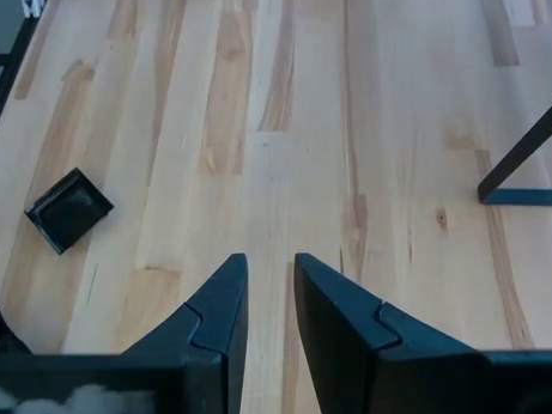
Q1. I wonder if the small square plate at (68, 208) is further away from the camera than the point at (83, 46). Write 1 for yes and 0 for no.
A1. 0

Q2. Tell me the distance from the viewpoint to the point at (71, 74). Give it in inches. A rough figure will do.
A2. I'd estimate 17 inches.

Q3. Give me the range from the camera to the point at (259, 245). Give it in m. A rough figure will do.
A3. The depth is 0.33 meters.

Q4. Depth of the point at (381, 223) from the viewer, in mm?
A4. 336 millimeters or so.

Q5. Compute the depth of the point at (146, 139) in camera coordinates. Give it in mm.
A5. I'd estimate 380 millimeters.

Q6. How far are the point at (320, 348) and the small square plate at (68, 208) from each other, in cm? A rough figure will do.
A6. ~33 centimeters

